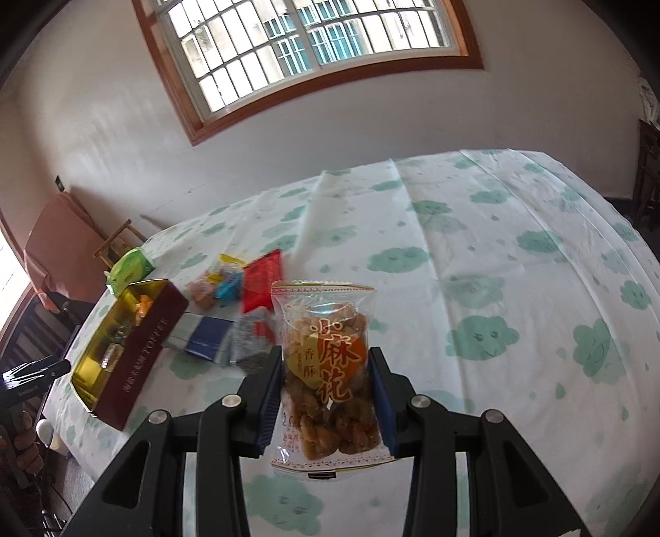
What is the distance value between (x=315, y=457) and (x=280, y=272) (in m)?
0.25

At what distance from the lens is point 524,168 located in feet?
1.12

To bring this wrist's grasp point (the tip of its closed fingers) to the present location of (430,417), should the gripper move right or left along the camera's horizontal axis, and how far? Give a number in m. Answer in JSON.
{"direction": "right", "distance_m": 0.031}

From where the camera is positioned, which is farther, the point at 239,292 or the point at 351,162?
the point at 351,162

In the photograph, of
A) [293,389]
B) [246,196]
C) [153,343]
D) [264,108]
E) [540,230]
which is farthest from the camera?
[246,196]

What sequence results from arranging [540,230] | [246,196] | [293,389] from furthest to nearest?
[246,196] > [540,230] > [293,389]

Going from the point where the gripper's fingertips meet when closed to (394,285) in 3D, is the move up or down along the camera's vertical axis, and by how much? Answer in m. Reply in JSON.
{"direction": "up", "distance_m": 0.036}

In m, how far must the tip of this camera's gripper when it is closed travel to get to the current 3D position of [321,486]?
0.10

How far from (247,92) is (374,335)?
151.4 cm

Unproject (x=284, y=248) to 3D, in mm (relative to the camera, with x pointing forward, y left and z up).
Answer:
(368, 59, 54)

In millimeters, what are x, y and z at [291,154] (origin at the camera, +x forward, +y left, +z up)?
(1136, 166, 649)

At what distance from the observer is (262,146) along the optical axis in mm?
1120

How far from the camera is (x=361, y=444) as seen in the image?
0.09 m

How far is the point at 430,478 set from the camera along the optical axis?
1.72 inches

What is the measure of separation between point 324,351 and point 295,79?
1.31 metres

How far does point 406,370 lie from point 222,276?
27.0cm

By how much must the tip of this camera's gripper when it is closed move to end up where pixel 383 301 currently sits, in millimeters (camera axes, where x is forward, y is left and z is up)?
(112, -56, 21)

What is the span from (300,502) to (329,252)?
27.9 centimetres

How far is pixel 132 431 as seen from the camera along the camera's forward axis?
204mm

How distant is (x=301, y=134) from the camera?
105.6 centimetres

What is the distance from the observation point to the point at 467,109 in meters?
0.82

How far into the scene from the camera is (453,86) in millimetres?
756

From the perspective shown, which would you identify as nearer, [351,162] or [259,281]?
[259,281]

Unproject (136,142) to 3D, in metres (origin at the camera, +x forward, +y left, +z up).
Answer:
(1.101, 1.220, 0.925)

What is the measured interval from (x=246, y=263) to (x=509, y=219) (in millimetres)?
385

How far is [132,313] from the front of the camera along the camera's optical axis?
0.39 metres

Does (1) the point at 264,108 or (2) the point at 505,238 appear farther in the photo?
(1) the point at 264,108
